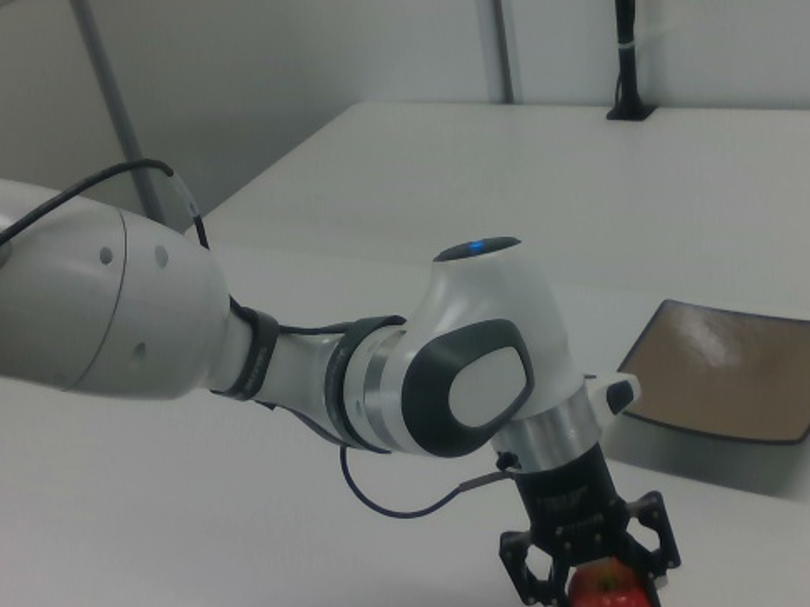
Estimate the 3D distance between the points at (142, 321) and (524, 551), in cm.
42.3
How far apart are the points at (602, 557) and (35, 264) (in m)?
0.516
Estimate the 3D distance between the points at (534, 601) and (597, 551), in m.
0.070
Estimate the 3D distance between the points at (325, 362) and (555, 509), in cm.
21.3
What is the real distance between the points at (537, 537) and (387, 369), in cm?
22.7
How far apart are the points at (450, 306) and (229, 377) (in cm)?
16.4
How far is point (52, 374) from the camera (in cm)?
54.7
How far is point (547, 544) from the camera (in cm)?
82.8
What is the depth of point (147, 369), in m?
0.559
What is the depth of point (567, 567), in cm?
82.7
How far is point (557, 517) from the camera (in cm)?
79.1
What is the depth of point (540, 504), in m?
0.793
